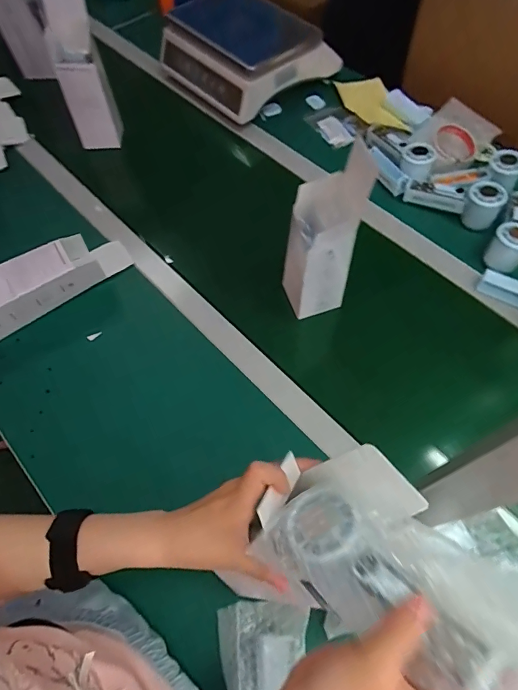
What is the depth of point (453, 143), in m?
0.764
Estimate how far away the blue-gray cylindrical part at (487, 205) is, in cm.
70.6
